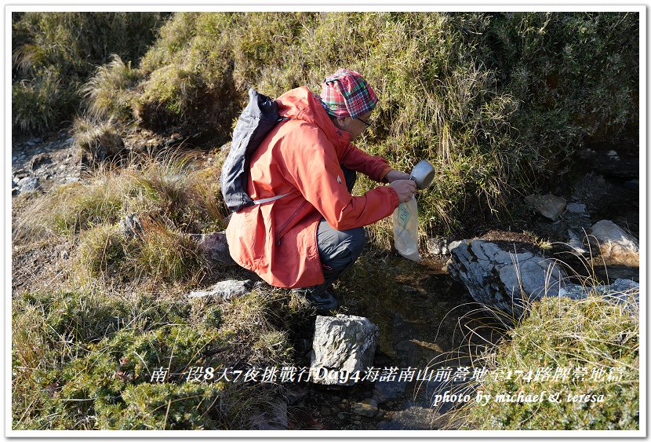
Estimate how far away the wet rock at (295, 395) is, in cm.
363.1
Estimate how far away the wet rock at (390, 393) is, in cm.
370.1
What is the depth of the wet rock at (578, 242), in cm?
473.4
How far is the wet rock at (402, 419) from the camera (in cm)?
348.6
